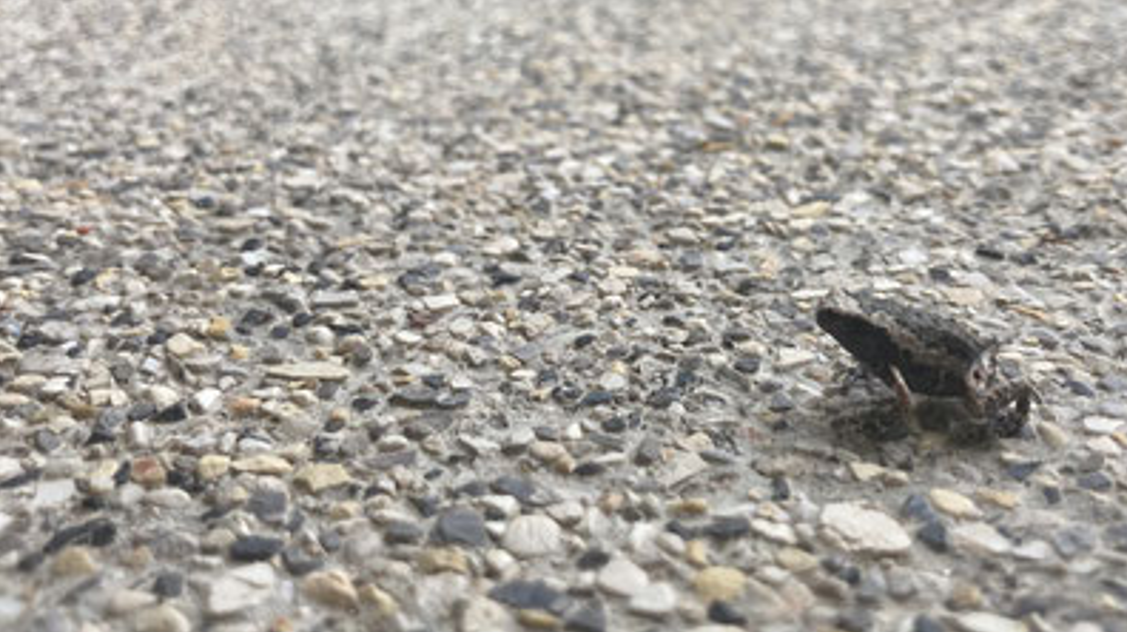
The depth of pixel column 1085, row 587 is 16 centimetres.
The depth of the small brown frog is 18 centimetres.
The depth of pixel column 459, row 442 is 18 centimetres.
